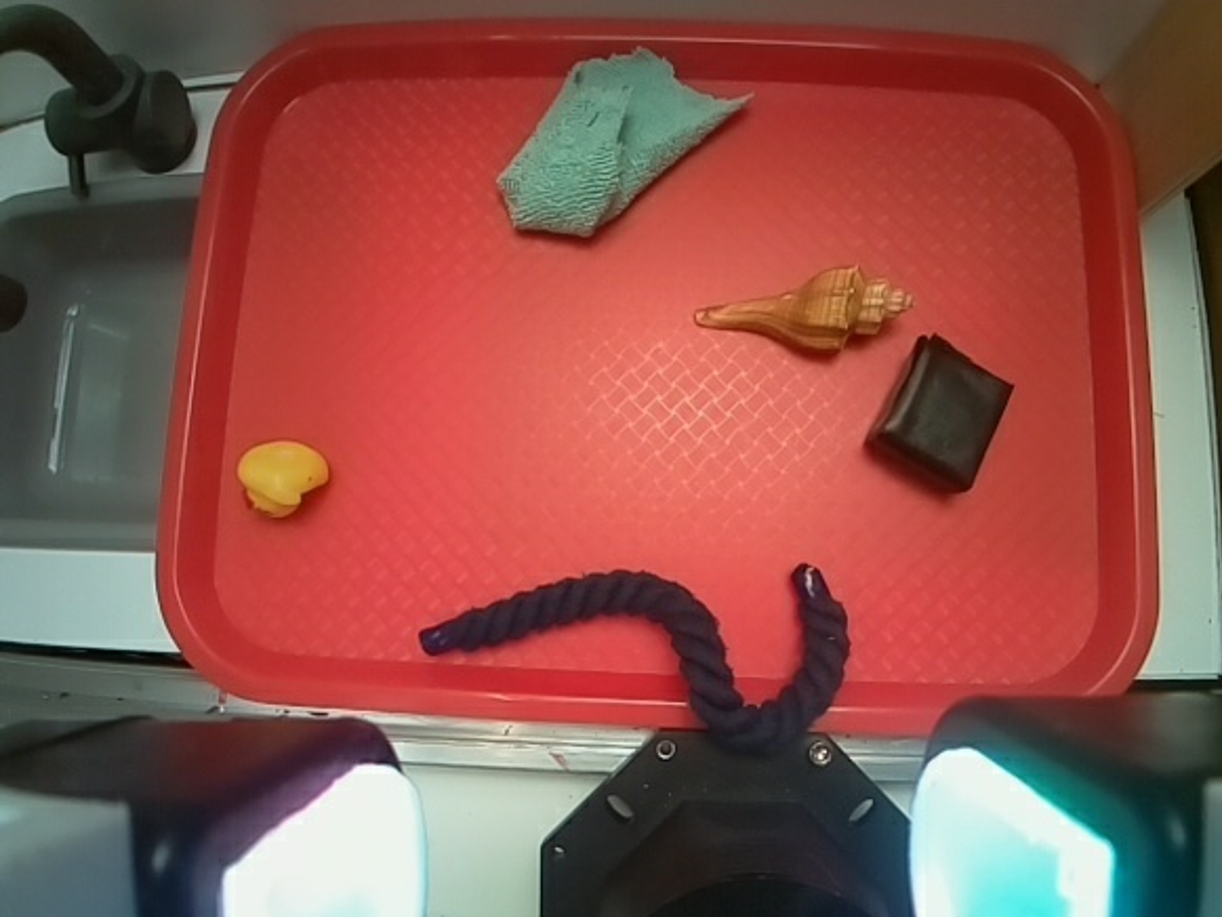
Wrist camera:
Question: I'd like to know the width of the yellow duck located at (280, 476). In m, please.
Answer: Best guess: 0.033 metres.

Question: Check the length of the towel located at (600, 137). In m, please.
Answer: around 0.101 metres

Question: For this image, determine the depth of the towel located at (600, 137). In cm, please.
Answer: The camera is 30.2 centimetres from the towel located at (600, 137).

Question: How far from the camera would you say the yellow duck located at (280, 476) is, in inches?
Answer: 11.1 inches, roughly.

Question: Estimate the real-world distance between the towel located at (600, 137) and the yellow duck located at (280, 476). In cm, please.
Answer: Somewhere around 20.1 centimetres.

